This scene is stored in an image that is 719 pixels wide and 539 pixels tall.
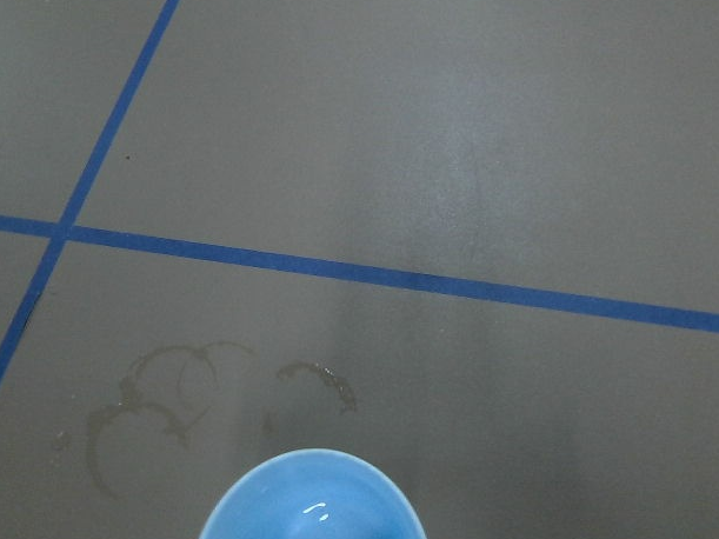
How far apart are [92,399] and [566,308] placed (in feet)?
0.821

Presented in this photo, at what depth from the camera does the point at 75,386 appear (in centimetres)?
28.3

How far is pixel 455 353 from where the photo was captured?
27.8cm

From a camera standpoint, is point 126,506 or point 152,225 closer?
point 126,506

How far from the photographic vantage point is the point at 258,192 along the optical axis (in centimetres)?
32.6

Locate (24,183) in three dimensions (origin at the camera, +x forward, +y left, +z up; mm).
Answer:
(339, 212, 55)

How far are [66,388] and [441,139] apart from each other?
254 millimetres

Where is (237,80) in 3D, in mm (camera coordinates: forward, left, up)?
(363, 82, 127)

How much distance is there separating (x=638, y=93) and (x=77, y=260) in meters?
0.354

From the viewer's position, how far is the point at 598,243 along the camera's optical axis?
0.978 feet

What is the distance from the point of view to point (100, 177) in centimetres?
33.8

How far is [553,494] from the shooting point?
0.249 meters

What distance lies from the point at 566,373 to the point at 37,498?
0.871ft

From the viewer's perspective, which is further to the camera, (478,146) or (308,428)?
(478,146)

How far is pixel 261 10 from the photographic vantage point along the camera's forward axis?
0.389m

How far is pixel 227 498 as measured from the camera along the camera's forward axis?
0.183 metres

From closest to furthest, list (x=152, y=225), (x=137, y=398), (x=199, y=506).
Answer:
(x=199, y=506) < (x=137, y=398) < (x=152, y=225)

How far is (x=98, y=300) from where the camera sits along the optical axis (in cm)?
30.3

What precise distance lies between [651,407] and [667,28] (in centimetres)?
25.4

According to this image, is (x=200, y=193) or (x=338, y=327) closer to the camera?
(x=338, y=327)

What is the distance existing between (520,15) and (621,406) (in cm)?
26.4

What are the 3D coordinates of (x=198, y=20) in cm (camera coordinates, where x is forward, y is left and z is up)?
(38.9, 11.7, 18.0)

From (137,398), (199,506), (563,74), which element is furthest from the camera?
(563,74)
